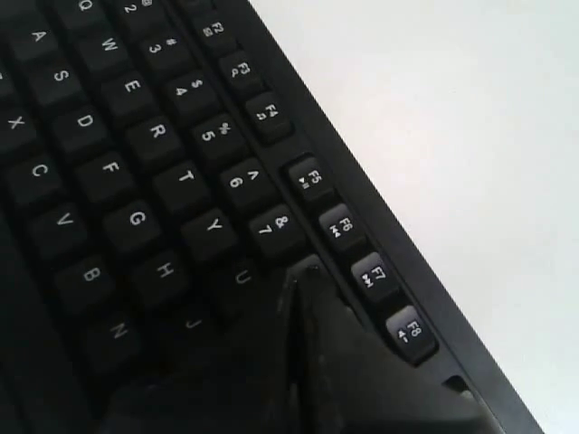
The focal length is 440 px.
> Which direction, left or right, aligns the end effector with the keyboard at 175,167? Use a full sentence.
To grasp the keyboard at 175,167, the jaws have to slide left.
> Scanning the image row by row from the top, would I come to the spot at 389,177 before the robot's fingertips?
Yes.
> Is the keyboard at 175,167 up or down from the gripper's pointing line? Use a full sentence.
To aim directly at the keyboard at 175,167, the end effector must shift, in its own frame, up.
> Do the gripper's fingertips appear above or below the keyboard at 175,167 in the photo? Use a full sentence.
The gripper's fingertips appear below the keyboard at 175,167 in the photo.
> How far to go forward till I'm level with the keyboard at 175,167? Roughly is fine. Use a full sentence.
In the gripper's forward direction, the gap from the tips to the keyboard at 175,167 measures 4 cm.
